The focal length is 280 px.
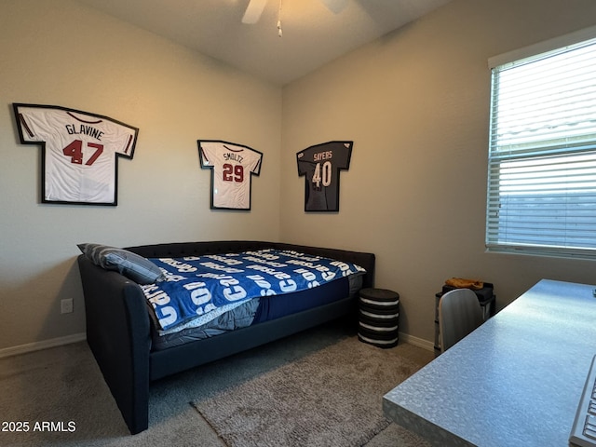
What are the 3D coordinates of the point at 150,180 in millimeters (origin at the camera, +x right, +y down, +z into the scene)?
(-1519, -446, 2855)

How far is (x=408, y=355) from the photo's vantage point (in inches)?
91.2

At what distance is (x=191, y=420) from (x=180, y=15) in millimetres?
3185

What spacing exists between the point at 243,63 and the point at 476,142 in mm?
2691

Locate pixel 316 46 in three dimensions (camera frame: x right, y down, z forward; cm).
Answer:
(19, -189, 296)

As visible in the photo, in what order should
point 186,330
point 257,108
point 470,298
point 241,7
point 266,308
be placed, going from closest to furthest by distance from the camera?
point 470,298 → point 186,330 → point 266,308 → point 241,7 → point 257,108

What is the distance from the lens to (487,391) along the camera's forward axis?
0.57 m

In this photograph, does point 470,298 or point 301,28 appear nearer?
point 470,298

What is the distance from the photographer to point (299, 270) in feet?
7.84

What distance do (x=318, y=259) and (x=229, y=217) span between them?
50.6 inches

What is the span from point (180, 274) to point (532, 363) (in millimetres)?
2051

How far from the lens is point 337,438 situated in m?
1.40

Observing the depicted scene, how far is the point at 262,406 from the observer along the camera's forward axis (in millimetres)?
1624

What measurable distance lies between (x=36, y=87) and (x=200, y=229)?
1.83m

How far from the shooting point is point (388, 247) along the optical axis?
8.95ft

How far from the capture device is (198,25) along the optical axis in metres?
2.67

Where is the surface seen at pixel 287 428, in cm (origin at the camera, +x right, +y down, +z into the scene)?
(-6, 107, 145)

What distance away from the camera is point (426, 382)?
59 cm

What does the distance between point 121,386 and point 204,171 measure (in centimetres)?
228

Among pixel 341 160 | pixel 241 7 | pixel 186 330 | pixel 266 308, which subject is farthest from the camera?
pixel 341 160

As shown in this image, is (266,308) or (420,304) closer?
(266,308)

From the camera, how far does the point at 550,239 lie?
1.90 metres
